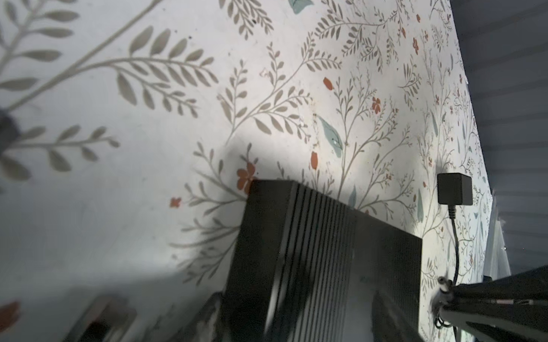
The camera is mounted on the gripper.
Prompt: Point (301, 22) is how far from the camera? Reply in plain English.
Response: The camera sees point (301, 22) at a depth of 5.8 inches.

Prompt: Determine the distance from point (271, 272) to point (40, 25). Reply in plain English.
Response: distance from point (271, 272) to point (40, 25) is roughly 3.9 inches

Prompt: the camera and point (175, 78) more than 3 inches apart? Write 1 for yes and 0 for no.
Response: 1

Prompt: How much is the distance from point (0, 270) to point (10, 114)? Reply in plain English.
Response: Between point (0, 270) and point (10, 114), the distance is 1.5 inches.

